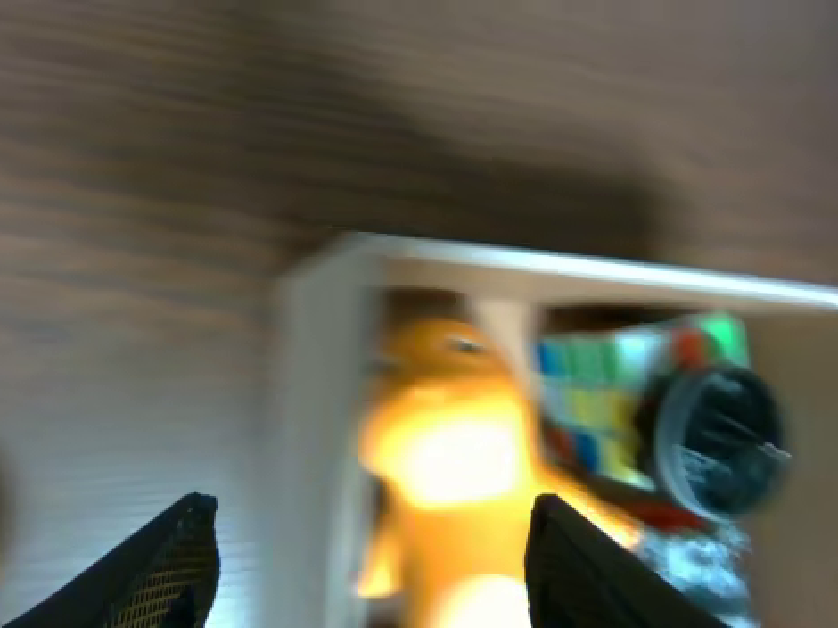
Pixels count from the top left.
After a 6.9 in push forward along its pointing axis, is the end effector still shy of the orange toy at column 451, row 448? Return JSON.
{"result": false}
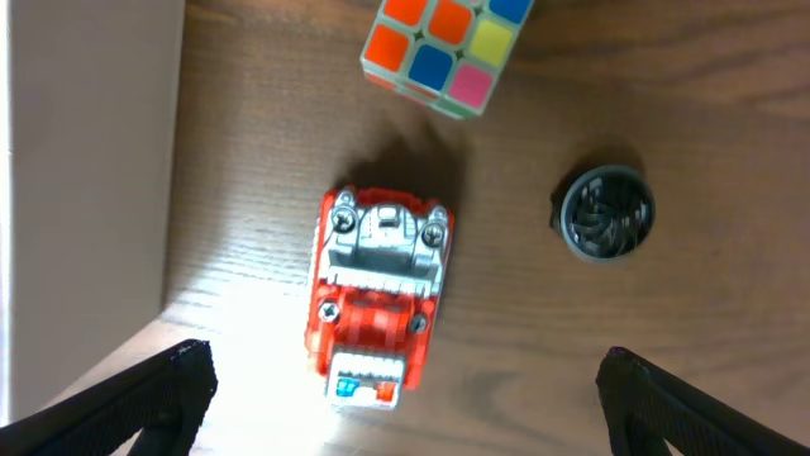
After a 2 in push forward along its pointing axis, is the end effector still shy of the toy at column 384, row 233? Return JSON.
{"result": true}
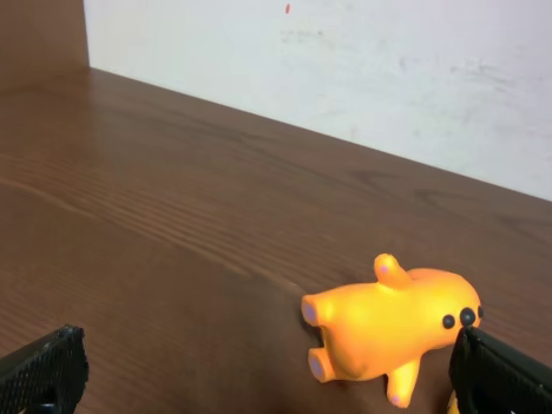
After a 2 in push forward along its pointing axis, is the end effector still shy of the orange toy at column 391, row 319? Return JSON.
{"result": true}
